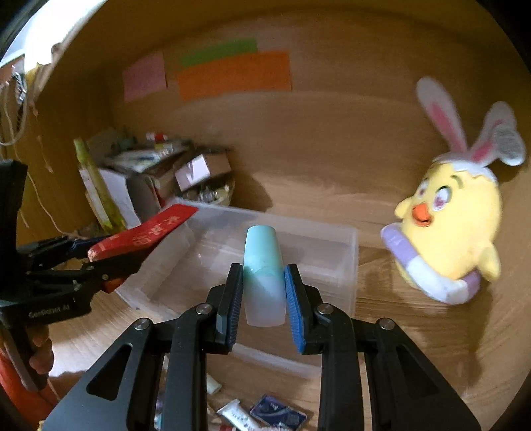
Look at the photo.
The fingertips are 116 millimetres off the table.
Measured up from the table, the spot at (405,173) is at 106 millimetres.
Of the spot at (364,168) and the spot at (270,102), the spot at (270,102) is higher.
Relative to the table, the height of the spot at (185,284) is 0 millimetres.
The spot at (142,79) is 284 millimetres above the table.
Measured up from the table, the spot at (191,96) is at 216 millimetres.
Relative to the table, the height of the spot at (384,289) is 0 millimetres.
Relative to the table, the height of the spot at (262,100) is 194 millimetres.
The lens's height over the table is 226 millimetres.
